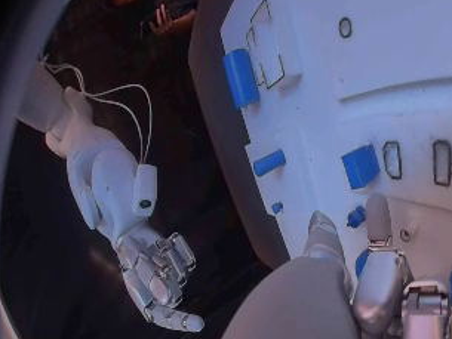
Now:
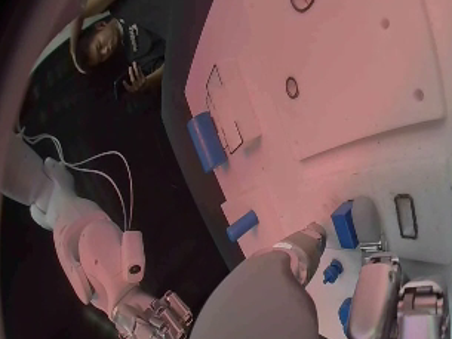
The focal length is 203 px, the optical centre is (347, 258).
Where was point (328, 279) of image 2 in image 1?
[351, 223]
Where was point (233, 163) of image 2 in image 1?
[265, 102]
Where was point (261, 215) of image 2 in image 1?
[289, 155]
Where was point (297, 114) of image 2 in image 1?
[346, 54]
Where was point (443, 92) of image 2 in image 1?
out of view
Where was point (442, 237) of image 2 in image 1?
out of view
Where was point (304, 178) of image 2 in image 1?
[343, 117]
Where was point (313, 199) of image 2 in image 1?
[349, 139]
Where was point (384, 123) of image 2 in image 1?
[433, 71]
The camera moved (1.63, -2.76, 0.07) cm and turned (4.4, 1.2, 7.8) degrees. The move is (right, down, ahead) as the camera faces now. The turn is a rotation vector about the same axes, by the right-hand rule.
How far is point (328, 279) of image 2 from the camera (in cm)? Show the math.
Same point in image 1: (351, 223)
Lens distortion: too large to triangulate
Depth ≈ 19.4 cm
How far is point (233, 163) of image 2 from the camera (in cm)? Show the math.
Same point in image 1: (265, 102)
Lens distortion: too large to triangulate
Depth ≈ 21.2 cm
